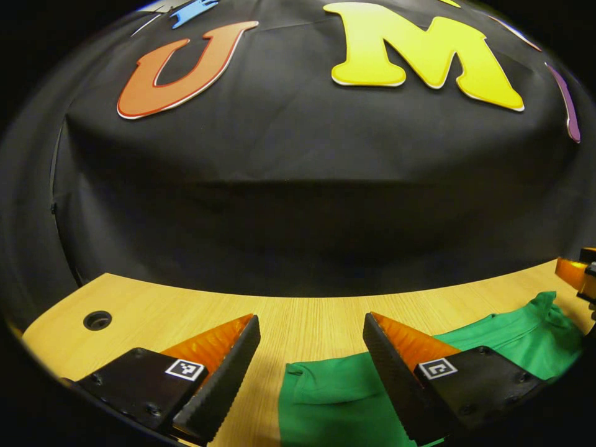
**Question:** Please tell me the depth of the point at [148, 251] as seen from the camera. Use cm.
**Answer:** About 28.5 centimeters.

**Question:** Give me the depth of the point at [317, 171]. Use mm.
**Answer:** It's 212 millimeters away.

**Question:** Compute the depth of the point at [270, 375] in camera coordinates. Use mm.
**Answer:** Estimated at 127 millimeters.

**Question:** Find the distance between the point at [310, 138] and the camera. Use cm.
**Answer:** Somewhere near 20.5 centimeters.

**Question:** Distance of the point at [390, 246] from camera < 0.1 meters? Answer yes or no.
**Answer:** no

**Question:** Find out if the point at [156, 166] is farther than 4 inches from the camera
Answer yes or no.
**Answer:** yes

